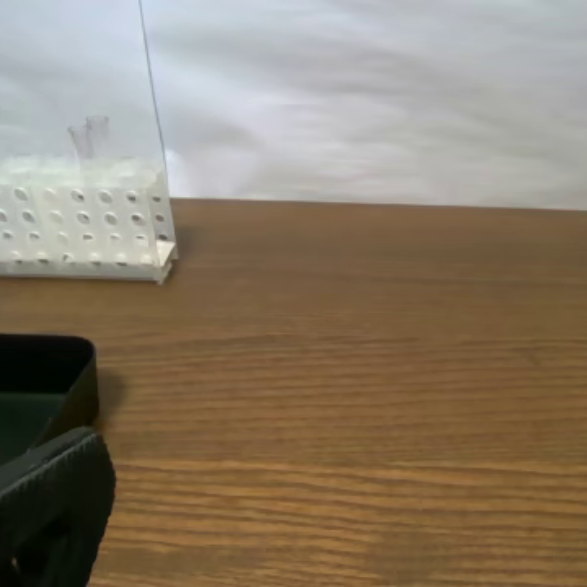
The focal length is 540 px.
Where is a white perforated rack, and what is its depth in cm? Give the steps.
Pixel: (38, 217)
Edges: (47, 276), (49, 158)
Apparent size = √((49 − 47)² + (276 − 158)²) = 118 px
Real size ≈ 9.9 cm
Depth = focal length × real size / apparent size = 540 × 9.9 / 118 = 45.3 cm
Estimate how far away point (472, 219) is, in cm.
60.0
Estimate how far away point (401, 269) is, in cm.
49.7
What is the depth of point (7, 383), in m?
0.338
